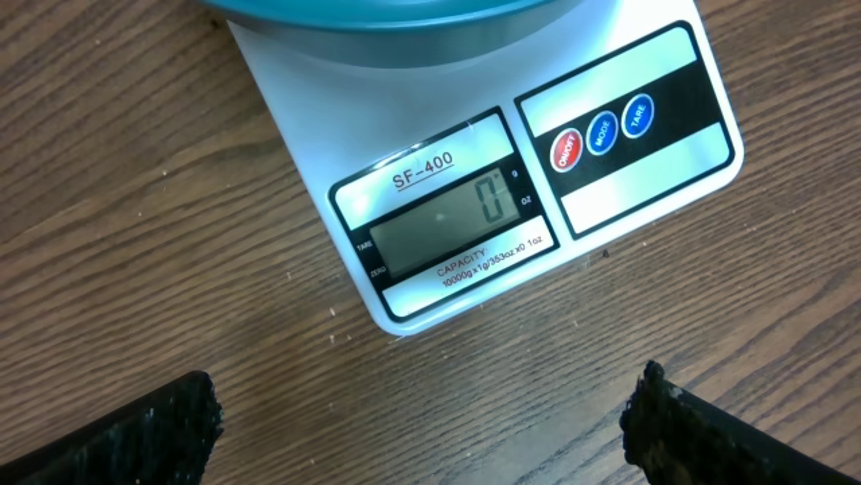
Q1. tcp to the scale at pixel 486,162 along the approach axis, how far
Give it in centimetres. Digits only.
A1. 8.3

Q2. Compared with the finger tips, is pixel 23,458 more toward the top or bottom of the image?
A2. bottom

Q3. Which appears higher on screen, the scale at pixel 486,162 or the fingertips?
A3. the scale at pixel 486,162

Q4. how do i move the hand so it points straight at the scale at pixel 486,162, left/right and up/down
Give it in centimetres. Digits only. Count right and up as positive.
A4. [+2.0, +2.9]

